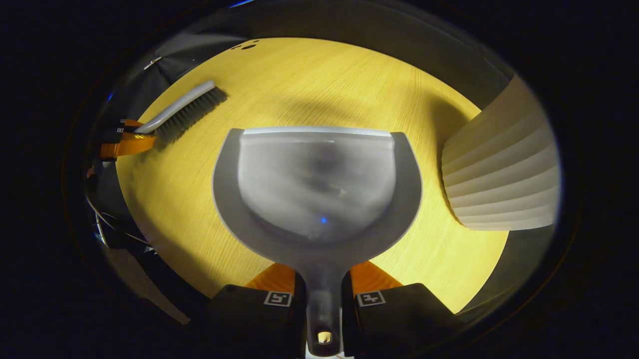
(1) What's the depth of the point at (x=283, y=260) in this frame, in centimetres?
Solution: 10.9 cm.
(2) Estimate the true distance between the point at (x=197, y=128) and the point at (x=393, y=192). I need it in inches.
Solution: 11.4 in.
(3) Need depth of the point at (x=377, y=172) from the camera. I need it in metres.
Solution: 0.164 m.
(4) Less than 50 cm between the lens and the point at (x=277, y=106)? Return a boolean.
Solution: True
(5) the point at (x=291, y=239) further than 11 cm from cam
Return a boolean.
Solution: True
